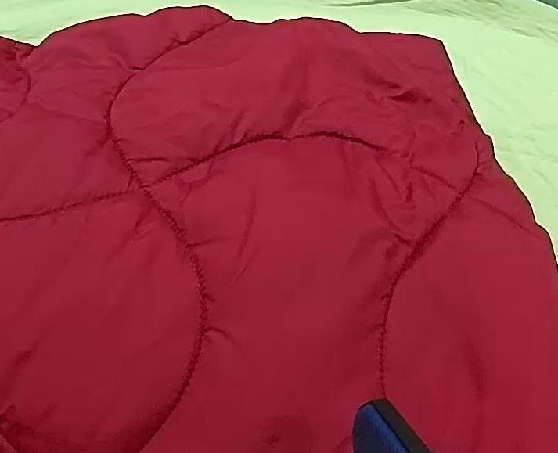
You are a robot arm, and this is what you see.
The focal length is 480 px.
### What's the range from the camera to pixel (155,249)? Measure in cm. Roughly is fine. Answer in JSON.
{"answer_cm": 17}

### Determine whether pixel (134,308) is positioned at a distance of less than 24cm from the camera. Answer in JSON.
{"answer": true}

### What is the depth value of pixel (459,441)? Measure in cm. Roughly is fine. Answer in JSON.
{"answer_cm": 14}

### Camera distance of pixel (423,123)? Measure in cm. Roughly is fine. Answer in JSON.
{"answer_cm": 25}

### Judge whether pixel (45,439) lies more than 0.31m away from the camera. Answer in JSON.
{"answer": false}

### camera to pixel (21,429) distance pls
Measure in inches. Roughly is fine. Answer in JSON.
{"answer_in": 5}

